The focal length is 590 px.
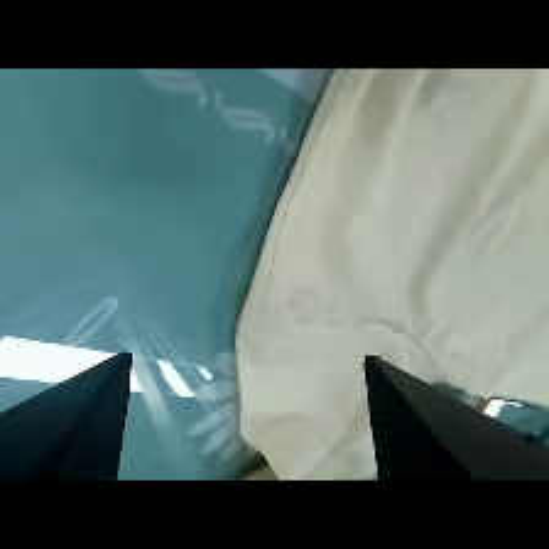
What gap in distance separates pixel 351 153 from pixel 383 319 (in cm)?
12.9

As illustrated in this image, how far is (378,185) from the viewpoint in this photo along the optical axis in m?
0.300

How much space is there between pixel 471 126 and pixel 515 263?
0.161 metres

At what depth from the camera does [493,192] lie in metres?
0.371

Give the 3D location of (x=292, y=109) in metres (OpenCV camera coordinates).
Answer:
(0.015, -0.070, 0.236)

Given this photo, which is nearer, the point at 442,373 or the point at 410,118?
the point at 410,118

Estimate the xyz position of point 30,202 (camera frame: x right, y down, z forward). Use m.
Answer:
(-0.073, -0.027, 0.191)

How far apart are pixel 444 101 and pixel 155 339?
0.607 ft

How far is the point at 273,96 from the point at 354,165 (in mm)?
71

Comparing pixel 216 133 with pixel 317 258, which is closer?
pixel 216 133

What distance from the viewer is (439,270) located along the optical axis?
1.252 feet

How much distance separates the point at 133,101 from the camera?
19.4 centimetres

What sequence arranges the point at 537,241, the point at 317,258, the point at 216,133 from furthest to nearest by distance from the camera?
the point at 537,241 → the point at 317,258 → the point at 216,133

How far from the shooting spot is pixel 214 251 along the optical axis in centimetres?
25.0

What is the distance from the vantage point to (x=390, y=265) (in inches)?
13.55

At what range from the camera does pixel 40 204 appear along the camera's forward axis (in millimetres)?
193

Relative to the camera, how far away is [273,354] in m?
0.317

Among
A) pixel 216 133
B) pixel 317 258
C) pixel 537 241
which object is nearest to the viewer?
pixel 216 133

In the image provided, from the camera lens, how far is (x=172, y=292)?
0.812 ft

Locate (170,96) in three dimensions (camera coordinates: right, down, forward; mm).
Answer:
(-29, -64, 200)

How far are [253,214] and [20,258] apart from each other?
9.8 cm

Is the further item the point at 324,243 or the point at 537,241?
the point at 537,241

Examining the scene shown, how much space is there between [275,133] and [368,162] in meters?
0.070
